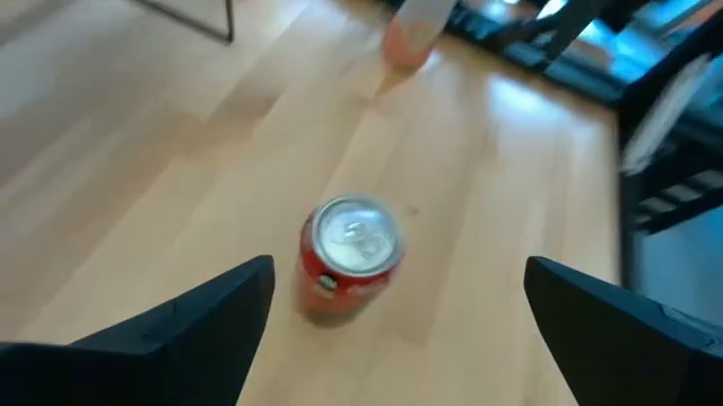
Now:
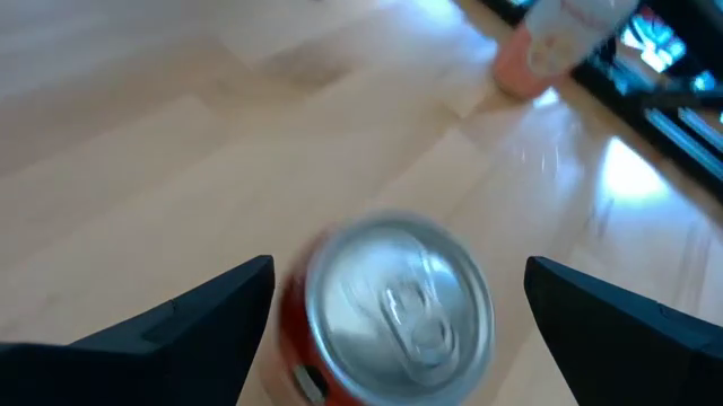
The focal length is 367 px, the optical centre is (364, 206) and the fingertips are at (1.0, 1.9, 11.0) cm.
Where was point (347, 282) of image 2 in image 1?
[329, 235]
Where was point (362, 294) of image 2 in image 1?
[336, 237]
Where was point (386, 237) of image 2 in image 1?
[341, 208]
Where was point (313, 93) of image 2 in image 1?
[259, 121]
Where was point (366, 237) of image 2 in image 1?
[331, 212]
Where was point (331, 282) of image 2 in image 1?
[322, 237]
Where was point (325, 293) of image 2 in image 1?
[322, 242]
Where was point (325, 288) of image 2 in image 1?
[321, 240]
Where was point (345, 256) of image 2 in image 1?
[324, 225]
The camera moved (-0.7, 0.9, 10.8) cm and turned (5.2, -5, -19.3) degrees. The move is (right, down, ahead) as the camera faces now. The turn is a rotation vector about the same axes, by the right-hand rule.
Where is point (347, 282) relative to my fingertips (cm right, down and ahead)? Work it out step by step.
In image 1: (329, 235)
Lens distortion: small, but the point shifts too little to triangulate reliably
Depth: about 10.1 cm
Right of the camera = (x - centre x) * depth / focal length = (347 - 364) * 10.1 / 367 = -0.5 cm
Down from the camera = (y - centre y) * depth / focal length = (282 - 206) * 10.1 / 367 = 2.1 cm
From the fingertips = (right, down, depth) - fingertips = (-0.5, 2.1, 10.1) - (1.0, 1.9, 11.0) = (-1.5, 0.2, -0.9) cm
If I closed now, would that point be between the fingertips? yes
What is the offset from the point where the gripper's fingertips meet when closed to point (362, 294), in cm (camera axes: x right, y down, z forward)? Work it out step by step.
In image 1: (336, 237)
Lens distortion: small, but the point shifts too little to triangulate reliably
Depth: about 10.0 cm
Right of the camera = (x - centre x) * depth / focal length = (362 - 364) * 10.0 / 367 = -0.1 cm
Down from the camera = (y - centre y) * depth / focal length = (294 - 206) * 10.0 / 367 = 2.4 cm
From the fingertips = (right, down, depth) - fingertips = (-0.1, 2.4, 10.0) - (1.0, 1.9, 11.0) = (-1.1, 0.5, -1.0) cm
If I closed now, would that point be between the fingertips? yes
